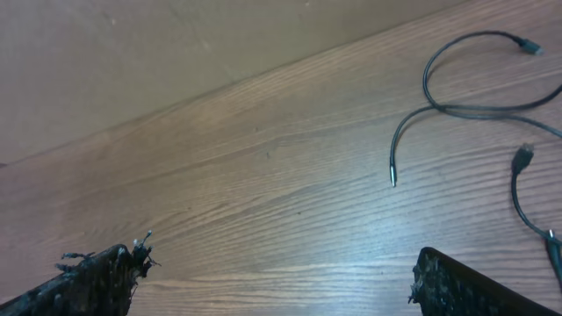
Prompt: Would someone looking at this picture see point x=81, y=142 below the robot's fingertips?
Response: no

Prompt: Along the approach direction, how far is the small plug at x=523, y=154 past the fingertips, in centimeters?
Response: approximately 26.4 centimeters

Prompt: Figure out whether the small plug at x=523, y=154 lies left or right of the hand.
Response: right

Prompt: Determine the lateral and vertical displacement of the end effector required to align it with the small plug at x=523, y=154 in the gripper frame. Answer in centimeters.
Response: right by 31.5 centimeters, down by 7.8 centimeters

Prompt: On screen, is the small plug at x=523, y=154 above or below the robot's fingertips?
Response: above

